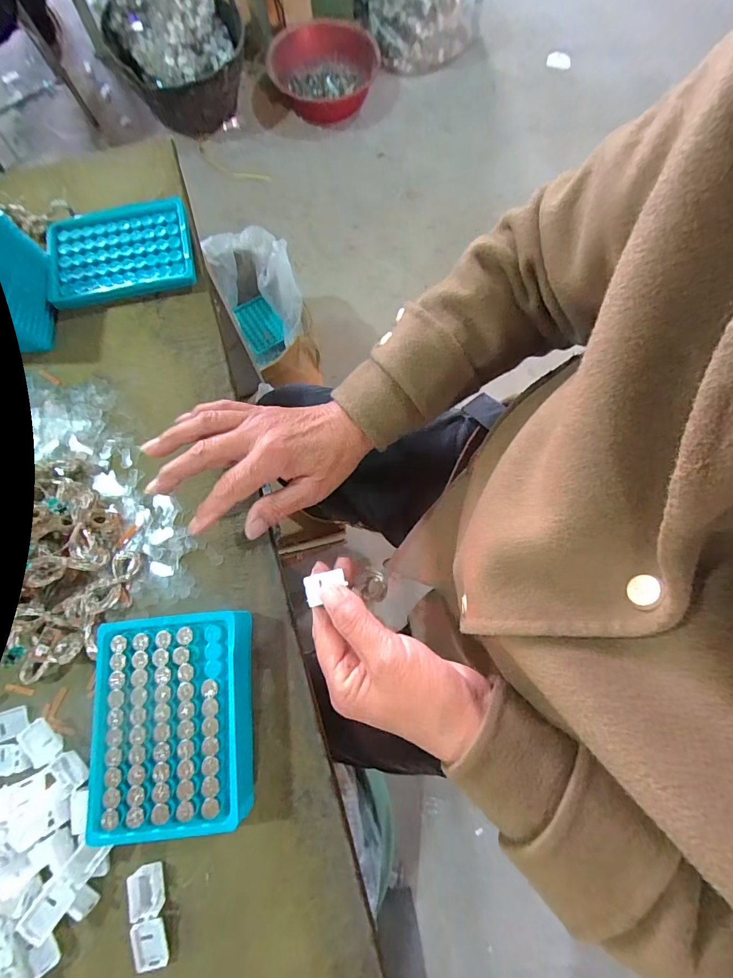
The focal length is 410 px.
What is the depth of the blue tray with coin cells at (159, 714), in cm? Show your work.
Opposite edges: (169, 616), (169, 841)
Actual size ≈ 15.5 cm
Apparent size = 841 - 616 = 225 px
Distance = focal length × actual size / apparent size = 410 × 15.5 / 225 = 28.2 cm
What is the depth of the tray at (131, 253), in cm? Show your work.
Opposite edges: (49, 267), (191, 240)
Actual size ≈ 14.1 cm
Apparent size = √((191 - 49)² + (267 - 240)²) = 145 px
Distance = focal length × actual size / apparent size = 410 × 14.1 / 145 = 39.9 cm
